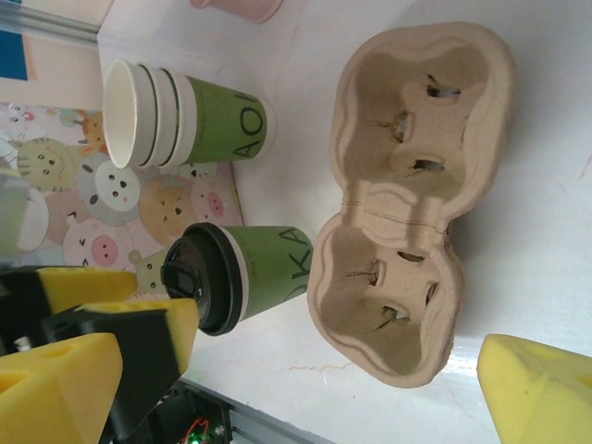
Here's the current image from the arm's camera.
Q: Where in the image can you see any coffee?
A: column 250, row 273
Q: Depth estimate for the carrier at column 407, row 194, please.
A: 210 millimeters.
